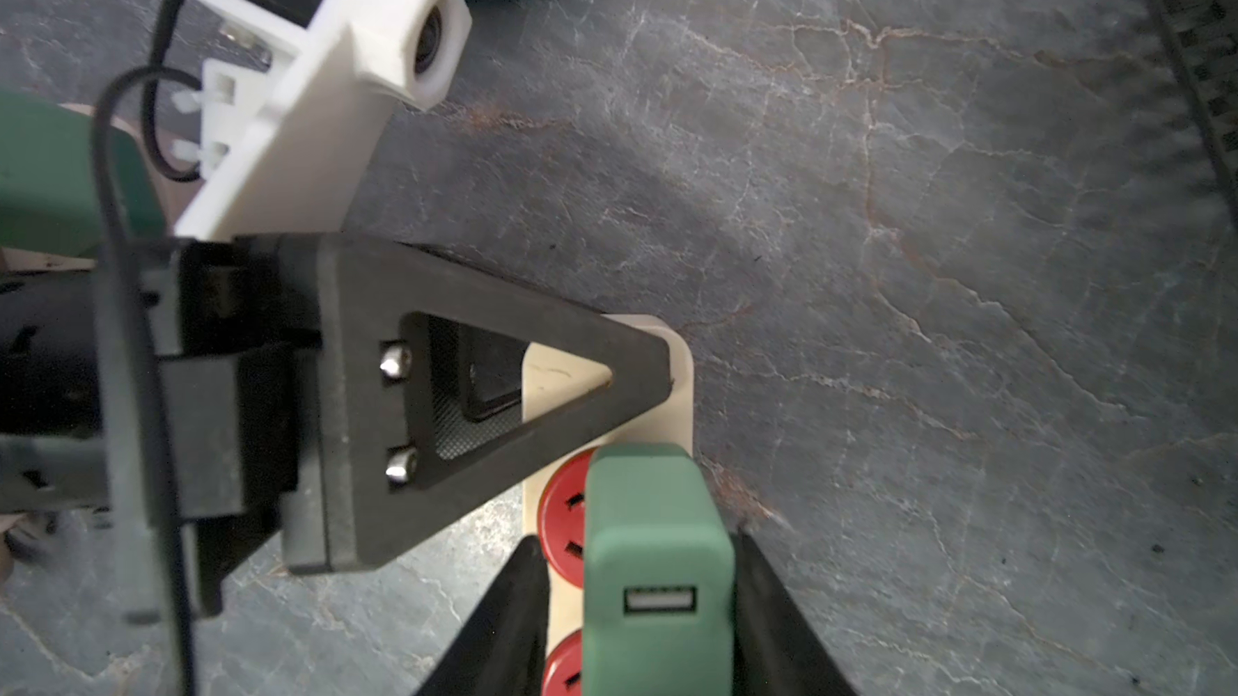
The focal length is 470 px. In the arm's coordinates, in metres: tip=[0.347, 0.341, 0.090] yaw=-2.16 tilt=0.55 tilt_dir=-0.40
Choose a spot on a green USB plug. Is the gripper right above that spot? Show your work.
Green USB plug: at (653, 546)
Going straight down, the gripper lands at: (631, 569)
Error right in the picture ≈ 0.006 m
Error up in the picture ≈ 0.010 m
Picture right, in the arm's axes = (cos(yaw), sin(yaw)) = (cos(-2.16), sin(-2.16)) = (-0.556, -0.831)
Picture up, in the arm's axes = (-sin(yaw), cos(yaw)) = (0.831, -0.556)
Move = error right · picture right + error up · picture up = 0.006 · (-0.556, -0.831) + 0.010 · (0.831, -0.556) = (0.005, -0.011) m
New position = tip + move = (0.347, 0.341) + (0.005, -0.011) = (0.352, 0.330) m
Length of the move = √(0.005² + (-0.011)²) = 0.012 m
Lined up (within 0.02 m)? 0.012 < 0.02, so yes
